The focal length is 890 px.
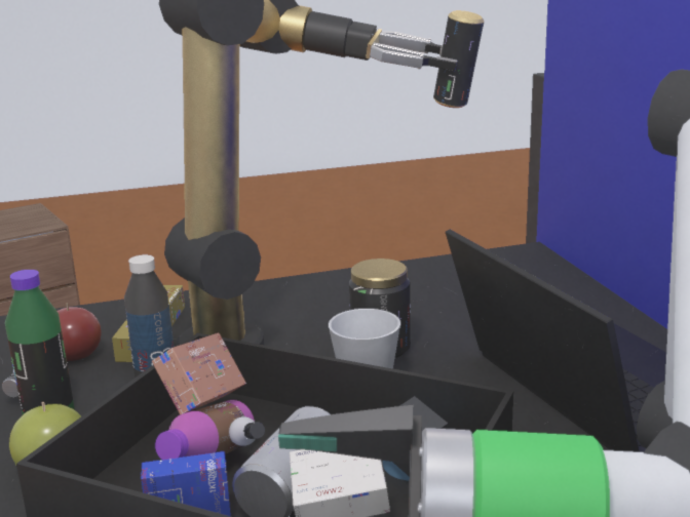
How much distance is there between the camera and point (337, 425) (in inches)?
20.04

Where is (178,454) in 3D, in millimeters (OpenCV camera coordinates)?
(-163, 192, 878)

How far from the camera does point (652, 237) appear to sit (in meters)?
1.240

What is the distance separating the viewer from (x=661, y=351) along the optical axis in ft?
3.761

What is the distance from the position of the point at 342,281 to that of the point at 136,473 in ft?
1.844

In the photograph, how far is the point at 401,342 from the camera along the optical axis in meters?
1.174

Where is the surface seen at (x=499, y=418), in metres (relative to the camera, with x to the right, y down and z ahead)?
(0.157, 0.162, 0.898)

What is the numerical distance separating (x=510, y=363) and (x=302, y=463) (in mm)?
378

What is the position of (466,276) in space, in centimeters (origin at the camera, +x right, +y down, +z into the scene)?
(15.1, 2.2, 109.9)

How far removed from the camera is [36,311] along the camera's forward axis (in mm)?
1018

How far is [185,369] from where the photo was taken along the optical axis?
0.921m

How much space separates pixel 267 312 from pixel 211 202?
291 millimetres

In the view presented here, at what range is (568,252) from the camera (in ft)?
4.864

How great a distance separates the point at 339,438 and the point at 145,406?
21.90 inches

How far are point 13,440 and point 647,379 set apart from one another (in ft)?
2.392

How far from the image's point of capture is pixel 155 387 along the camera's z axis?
1030mm

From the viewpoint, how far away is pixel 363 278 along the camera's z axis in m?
1.141

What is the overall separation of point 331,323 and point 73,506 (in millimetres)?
382
